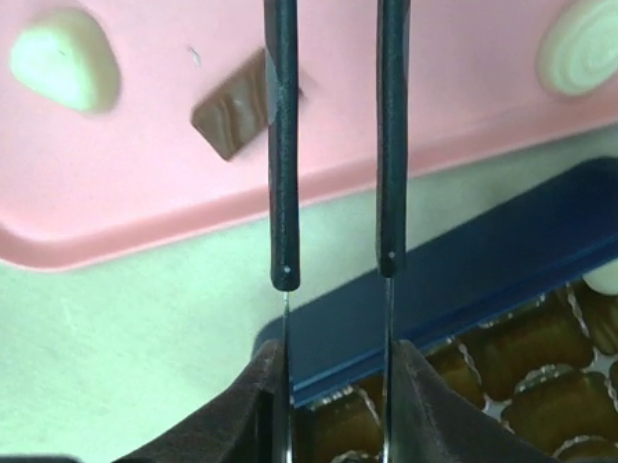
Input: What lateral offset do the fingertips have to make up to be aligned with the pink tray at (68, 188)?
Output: 10.4 centimeters to the left
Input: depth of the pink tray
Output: ~22.8 centimeters
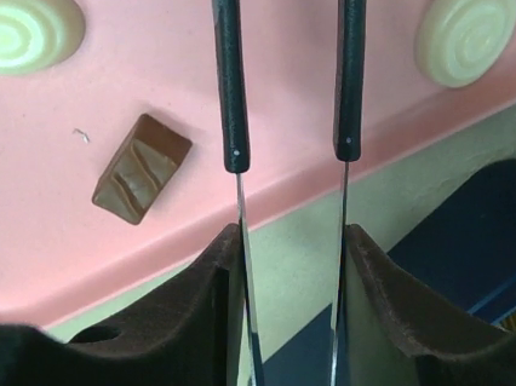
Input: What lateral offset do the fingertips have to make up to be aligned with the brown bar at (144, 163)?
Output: 5.0 centimeters to the left
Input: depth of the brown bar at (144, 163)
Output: ~17.6 centimeters
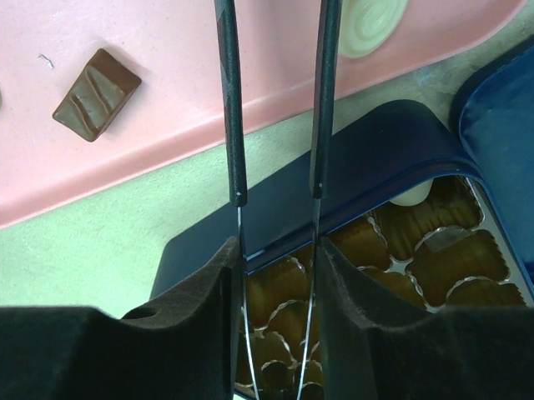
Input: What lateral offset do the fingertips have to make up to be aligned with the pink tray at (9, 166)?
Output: 13.9 centimeters to the left
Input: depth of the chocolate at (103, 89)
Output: ~14.7 centimeters
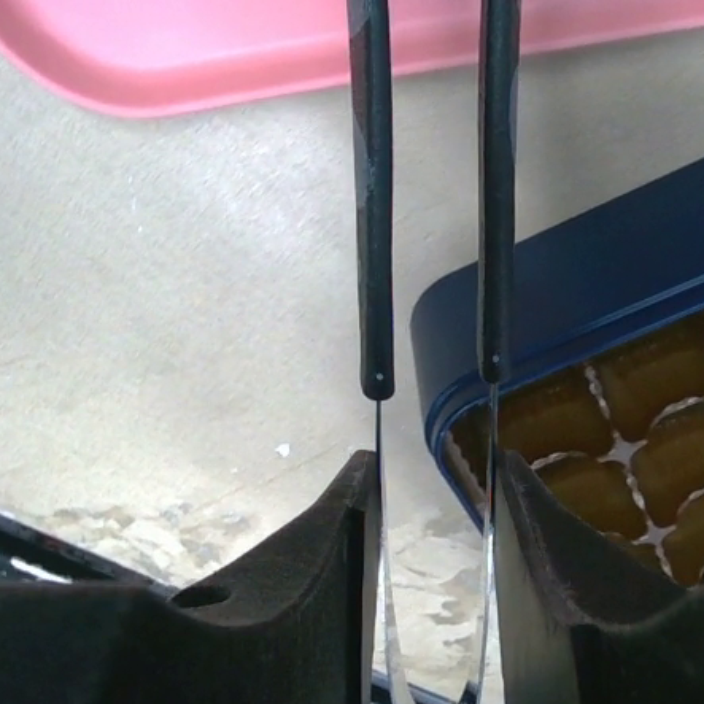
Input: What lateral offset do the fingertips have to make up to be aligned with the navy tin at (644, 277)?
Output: 5.3 centimeters to the right
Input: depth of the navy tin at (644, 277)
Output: ~17.9 centimeters
